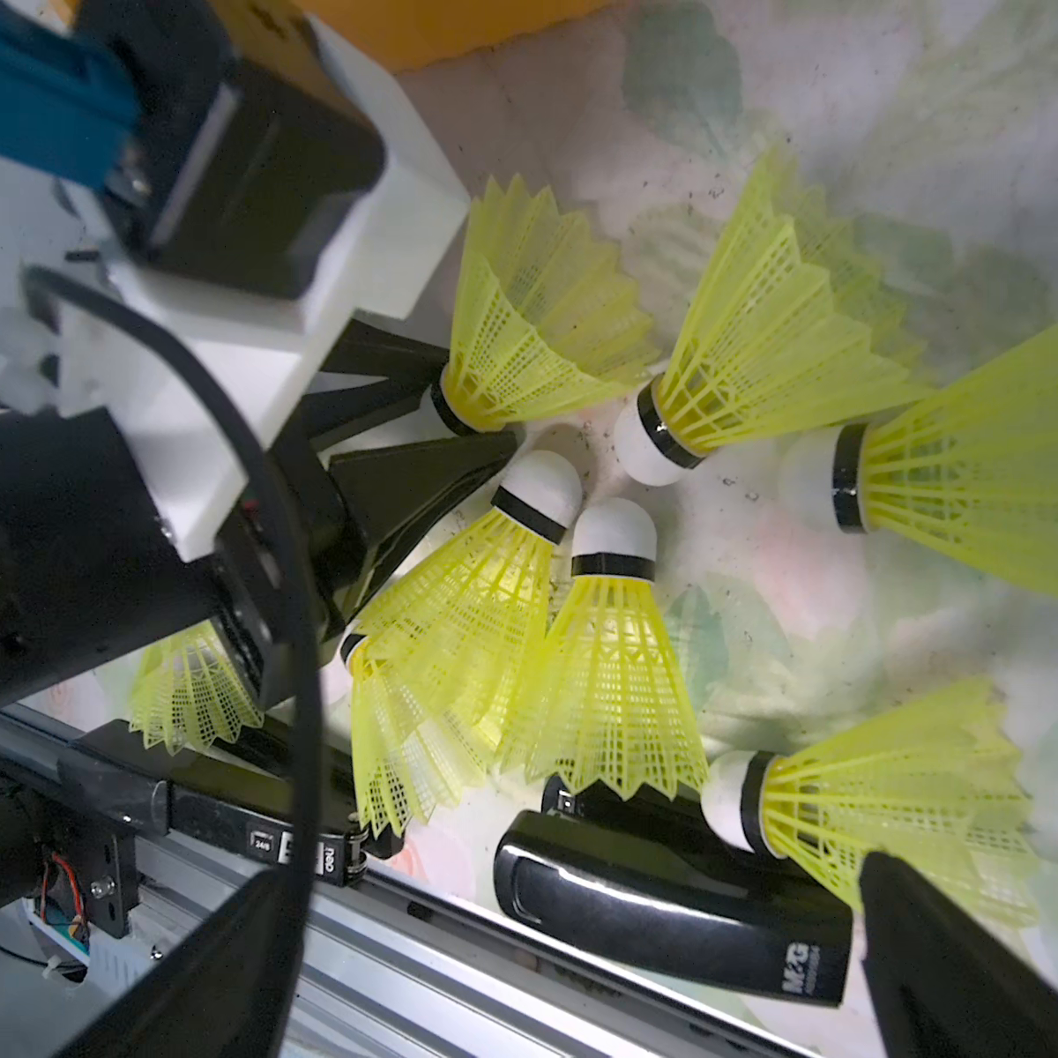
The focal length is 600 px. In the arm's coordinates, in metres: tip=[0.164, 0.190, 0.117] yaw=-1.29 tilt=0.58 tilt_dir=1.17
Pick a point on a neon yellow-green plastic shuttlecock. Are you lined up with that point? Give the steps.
Neon yellow-green plastic shuttlecock: at (417, 758)
Going straight down, the gripper lands at: (720, 680)
Gap right in the image ≈ -0.089 m
Gap up in the image ≈ -0.026 m
Image right, in the arm's axes = (cos(yaw), sin(yaw)) = (cos(-1.29), sin(-1.29)) = (0.277, -0.961)
Image up, in the arm's axes = (-sin(yaw), cos(yaw)) = (0.961, 0.277)
Move = gap right × image right + gap up × image up = -0.089 × (0.277, -0.961) + (-0.026) × (0.961, 0.277) = (-0.050, 0.078) m
Goal = tip + move = (0.164, 0.190) + (-0.050, 0.078) = (0.114, 0.268) m
Length of the move = √((-0.050)² + 0.078²) = 0.093 m
Lined up (within 0.02 m)? 0.093 ≥ 0.02, so no
